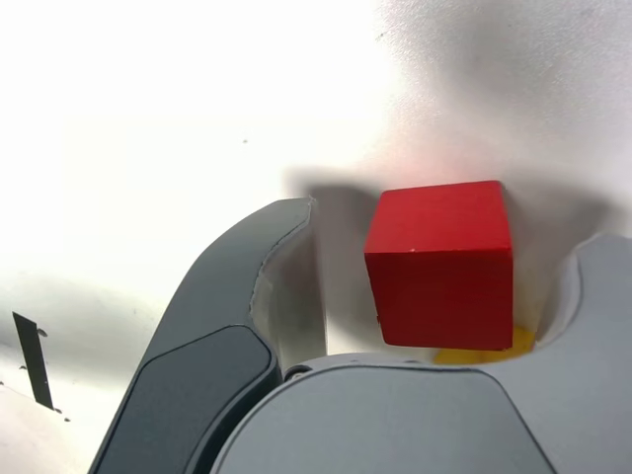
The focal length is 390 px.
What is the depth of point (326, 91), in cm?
13.0
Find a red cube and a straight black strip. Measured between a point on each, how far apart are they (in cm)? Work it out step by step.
Red cube: pixel (437, 251), depth ≈ 10.6 cm
Straight black strip: pixel (27, 328), depth ≈ 29.3 cm
Offset across the image ≈ 26.2 cm
Depth offset = 29.3 − 10.6 = 18.7 cm
Straight-line distance = √(offset across the image² + depth offset²) = √(26.2² + 18.7²) = 32.2 cm
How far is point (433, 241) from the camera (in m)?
0.11
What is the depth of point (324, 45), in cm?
12.2
